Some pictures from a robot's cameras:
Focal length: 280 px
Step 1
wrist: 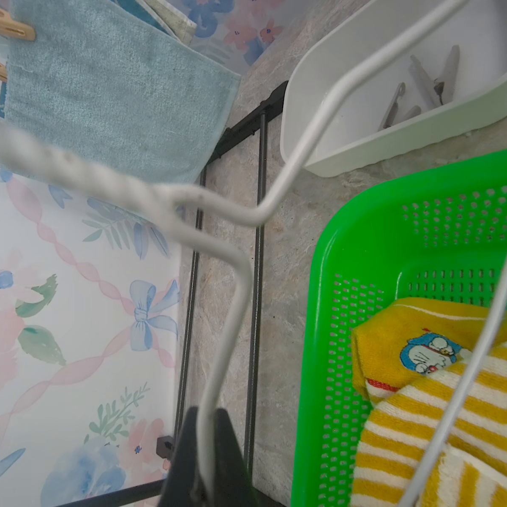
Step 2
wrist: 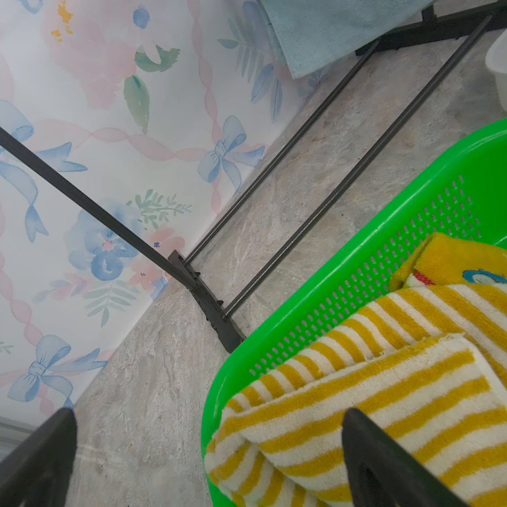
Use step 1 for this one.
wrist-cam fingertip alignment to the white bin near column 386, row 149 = right by 182 millimetres, up by 48 millimetres
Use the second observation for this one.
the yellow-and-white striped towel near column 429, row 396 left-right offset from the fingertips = right by 124 millimetres
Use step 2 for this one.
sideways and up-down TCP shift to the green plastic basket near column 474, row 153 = right by 211 millimetres, up by 55 millimetres
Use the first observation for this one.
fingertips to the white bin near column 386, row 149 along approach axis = 255 millimetres
